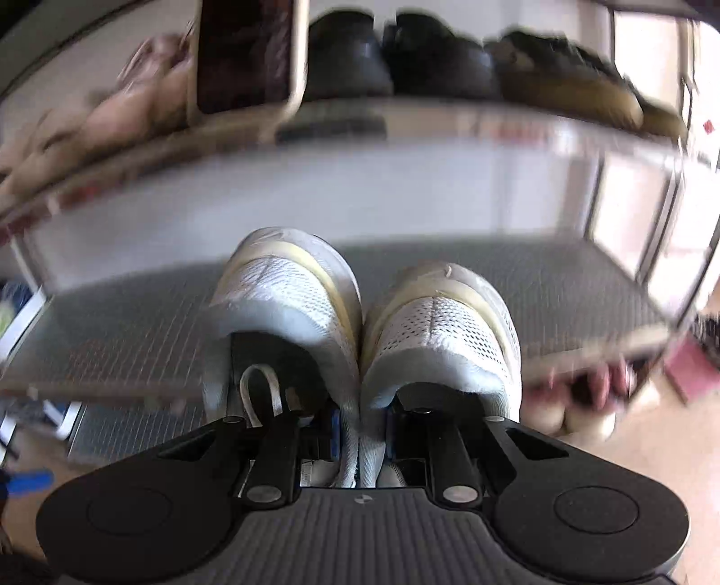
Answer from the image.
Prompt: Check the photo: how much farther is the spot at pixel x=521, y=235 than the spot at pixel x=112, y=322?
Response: 12.9 cm

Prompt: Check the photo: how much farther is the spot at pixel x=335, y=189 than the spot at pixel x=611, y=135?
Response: 32.1 cm

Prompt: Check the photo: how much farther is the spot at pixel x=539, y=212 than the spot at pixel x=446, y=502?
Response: 49.5 cm

